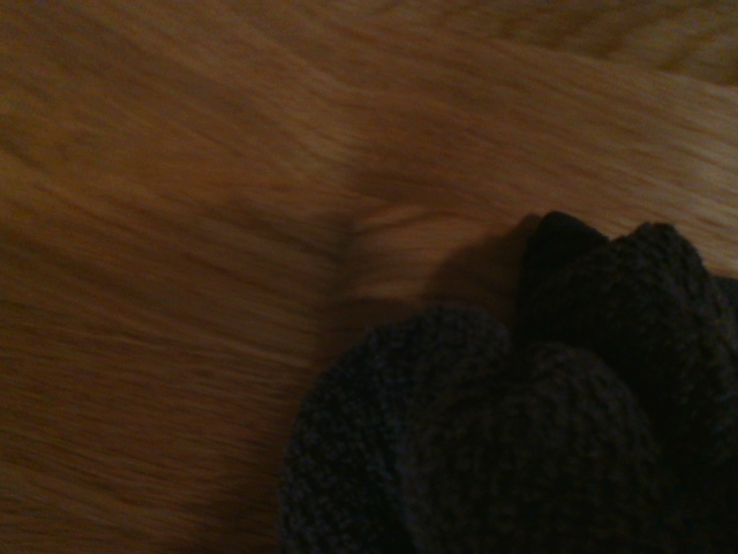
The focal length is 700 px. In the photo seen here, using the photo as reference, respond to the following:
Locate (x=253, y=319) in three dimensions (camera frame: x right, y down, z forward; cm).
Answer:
(-3.1, 1.3, 18.5)

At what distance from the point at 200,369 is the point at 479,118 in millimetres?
100

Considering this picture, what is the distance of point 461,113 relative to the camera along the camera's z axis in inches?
7.42

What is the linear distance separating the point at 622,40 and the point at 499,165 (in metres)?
0.047

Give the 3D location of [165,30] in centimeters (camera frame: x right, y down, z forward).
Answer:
(-5.7, -6.7, 19.7)

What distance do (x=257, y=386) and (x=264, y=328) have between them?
0.015m

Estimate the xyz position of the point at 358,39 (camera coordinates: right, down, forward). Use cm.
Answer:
(-0.3, -6.3, 19.3)

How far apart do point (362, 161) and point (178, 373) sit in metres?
0.074

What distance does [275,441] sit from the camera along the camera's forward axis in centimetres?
18.0

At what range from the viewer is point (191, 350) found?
0.605 ft

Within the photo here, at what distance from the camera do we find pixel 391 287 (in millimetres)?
183

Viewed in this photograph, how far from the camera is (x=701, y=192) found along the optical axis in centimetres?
18.2

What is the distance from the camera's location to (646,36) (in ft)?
0.619

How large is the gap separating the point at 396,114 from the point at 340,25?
30mm

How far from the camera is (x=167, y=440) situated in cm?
18.2

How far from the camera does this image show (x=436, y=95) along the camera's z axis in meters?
0.190

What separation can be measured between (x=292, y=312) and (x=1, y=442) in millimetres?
83

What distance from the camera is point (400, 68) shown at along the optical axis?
191 millimetres
